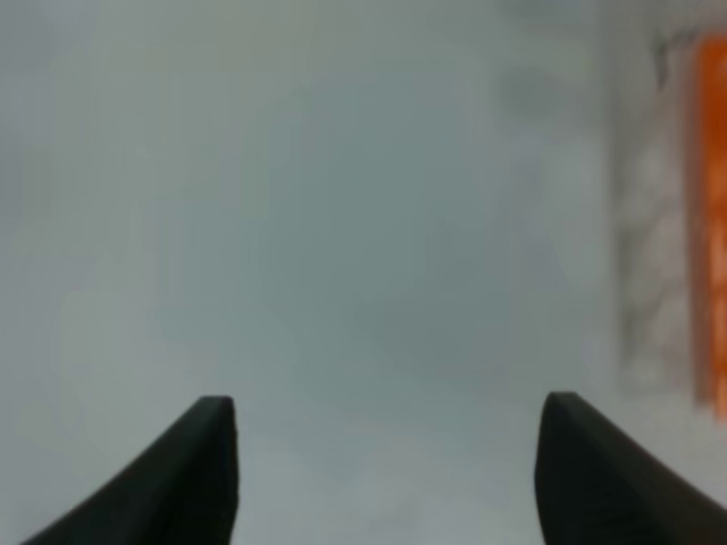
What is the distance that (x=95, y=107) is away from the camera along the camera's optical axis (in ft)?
0.884

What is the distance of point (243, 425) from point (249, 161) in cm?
11.3

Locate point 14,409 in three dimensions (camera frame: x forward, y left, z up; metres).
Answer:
(0.290, 0.148, -0.055)

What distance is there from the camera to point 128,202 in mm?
277

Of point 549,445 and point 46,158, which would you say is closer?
point 549,445

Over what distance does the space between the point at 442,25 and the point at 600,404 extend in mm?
177

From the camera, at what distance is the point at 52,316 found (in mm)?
283

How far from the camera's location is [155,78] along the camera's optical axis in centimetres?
26.9

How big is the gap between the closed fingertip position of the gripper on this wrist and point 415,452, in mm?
191

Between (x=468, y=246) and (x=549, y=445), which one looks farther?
(x=468, y=246)

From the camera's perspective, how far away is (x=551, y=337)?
0.302m

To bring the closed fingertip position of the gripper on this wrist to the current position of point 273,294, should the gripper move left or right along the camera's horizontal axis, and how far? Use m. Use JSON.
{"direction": "left", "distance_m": 0.044}

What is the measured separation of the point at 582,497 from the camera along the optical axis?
0.334ft

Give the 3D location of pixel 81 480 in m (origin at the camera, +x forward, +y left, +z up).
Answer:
(0.299, 0.124, -0.088)

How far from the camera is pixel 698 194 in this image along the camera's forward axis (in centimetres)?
29.3

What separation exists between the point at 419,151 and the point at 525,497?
0.538 ft

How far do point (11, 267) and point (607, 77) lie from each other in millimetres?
252

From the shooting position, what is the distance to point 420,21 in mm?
273

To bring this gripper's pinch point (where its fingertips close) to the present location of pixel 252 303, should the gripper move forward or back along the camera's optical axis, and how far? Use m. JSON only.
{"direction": "forward", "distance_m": 0.165}

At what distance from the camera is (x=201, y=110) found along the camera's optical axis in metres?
0.273

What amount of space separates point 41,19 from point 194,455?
227mm

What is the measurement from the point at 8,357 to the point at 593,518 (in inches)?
10.21

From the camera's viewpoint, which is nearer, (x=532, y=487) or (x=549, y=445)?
(x=549, y=445)

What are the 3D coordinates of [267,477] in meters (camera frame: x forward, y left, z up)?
(0.305, 0.045, -0.088)

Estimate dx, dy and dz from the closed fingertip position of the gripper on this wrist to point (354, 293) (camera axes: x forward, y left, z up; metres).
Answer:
(0.167, 0.010, 0.023)

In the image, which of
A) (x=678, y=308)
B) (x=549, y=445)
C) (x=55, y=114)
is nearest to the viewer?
(x=549, y=445)

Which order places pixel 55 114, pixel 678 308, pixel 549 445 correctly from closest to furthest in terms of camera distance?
1. pixel 549 445
2. pixel 55 114
3. pixel 678 308
